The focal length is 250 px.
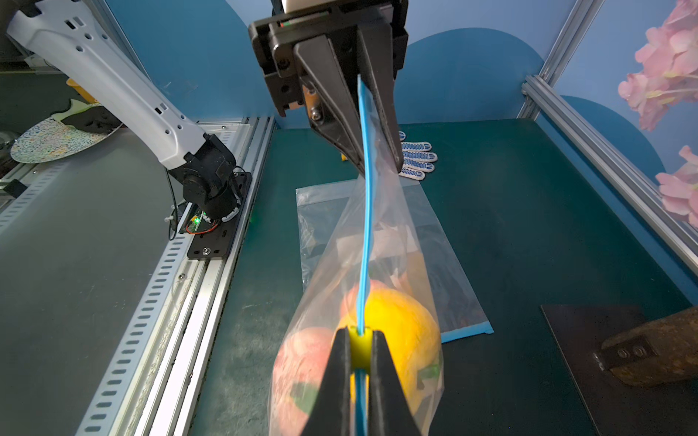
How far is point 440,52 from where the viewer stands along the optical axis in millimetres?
584

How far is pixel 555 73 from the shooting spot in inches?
24.09

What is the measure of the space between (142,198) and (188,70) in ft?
1.063

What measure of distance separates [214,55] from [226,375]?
2.126ft

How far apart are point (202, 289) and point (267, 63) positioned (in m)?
0.385

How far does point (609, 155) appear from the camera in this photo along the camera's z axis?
19.06 inches

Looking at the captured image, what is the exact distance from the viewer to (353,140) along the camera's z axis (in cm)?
14.5

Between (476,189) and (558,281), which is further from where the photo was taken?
(476,189)

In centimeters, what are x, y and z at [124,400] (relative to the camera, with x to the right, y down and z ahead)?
(-29.3, 22.1, 33.5)

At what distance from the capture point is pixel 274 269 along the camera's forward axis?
446mm

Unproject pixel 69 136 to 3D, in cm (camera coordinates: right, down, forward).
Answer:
(-76.4, -20.7, 66.8)

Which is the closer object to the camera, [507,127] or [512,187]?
[512,187]

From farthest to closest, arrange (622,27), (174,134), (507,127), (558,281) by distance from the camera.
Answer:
(507,127) → (622,27) → (558,281) → (174,134)

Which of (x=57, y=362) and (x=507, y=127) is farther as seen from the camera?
(x=507, y=127)

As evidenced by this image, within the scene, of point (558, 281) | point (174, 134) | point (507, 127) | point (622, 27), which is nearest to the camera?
point (174, 134)

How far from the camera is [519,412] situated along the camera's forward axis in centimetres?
31.9

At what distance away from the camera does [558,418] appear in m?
0.315

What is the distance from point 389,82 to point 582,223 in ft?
1.826

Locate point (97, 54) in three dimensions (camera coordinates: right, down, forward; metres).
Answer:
(-0.284, -0.171, 0.270)

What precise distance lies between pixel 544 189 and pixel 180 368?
733mm

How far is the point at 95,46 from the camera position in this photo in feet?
0.882

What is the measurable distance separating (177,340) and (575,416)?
54.2cm

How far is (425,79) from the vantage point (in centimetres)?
62.9
